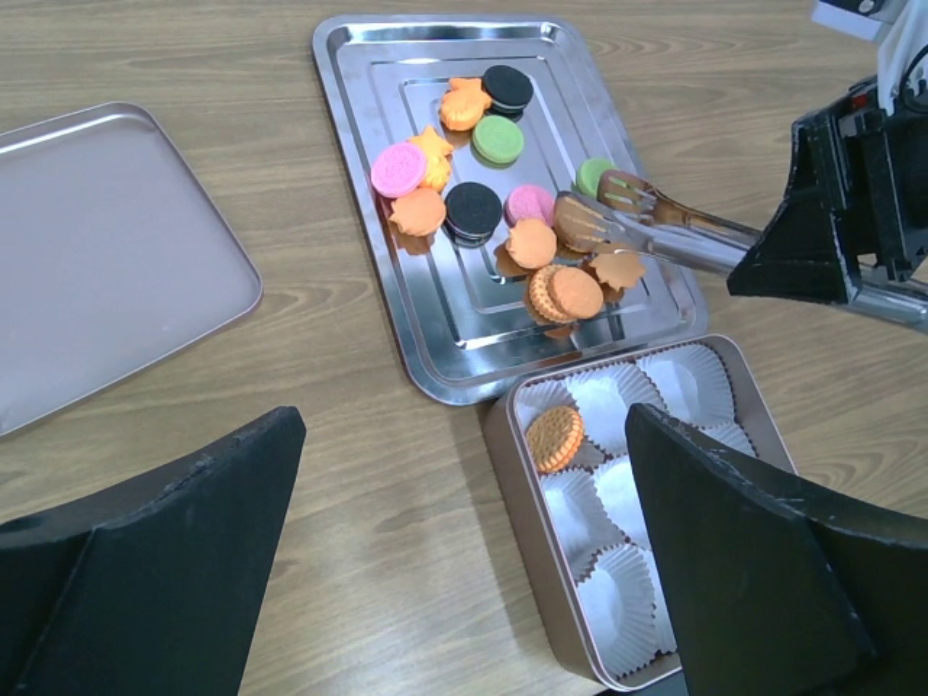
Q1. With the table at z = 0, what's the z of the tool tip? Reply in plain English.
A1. The tips are 230 millimetres up.

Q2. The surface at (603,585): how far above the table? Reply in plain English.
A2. It's 28 millimetres up.

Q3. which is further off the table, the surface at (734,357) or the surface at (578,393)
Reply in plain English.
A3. It's the surface at (734,357).

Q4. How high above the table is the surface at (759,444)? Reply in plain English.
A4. It's 37 millimetres up.

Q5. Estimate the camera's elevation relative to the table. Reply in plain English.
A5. It's 371 millimetres up.

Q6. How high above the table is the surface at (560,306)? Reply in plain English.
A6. Its height is 20 millimetres.

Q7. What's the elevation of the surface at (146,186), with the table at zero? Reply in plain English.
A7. It's 0 millimetres up.

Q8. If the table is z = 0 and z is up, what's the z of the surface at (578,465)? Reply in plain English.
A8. Its height is 30 millimetres.

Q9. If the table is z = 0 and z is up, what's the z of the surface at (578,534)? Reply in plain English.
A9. It's 16 millimetres up.

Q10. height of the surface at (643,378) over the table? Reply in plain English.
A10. It's 29 millimetres up.

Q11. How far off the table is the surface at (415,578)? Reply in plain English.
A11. It's 0 millimetres up.

